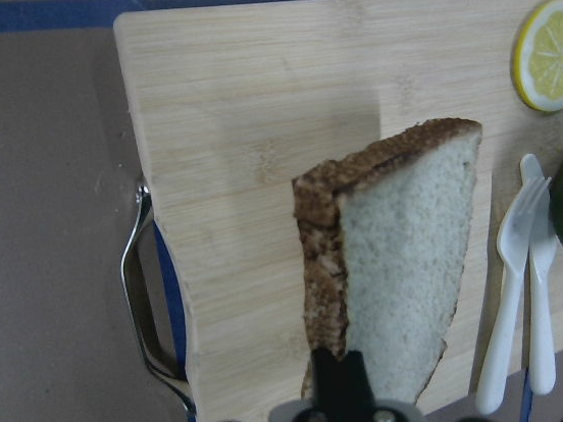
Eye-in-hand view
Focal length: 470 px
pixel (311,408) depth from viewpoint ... 12 centimeters
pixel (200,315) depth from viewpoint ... 21 centimeters
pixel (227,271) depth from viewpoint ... 21 centimeters
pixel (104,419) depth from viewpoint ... 22 centimeters
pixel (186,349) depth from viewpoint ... 22 centimeters
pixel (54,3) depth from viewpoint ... 17 centimeters
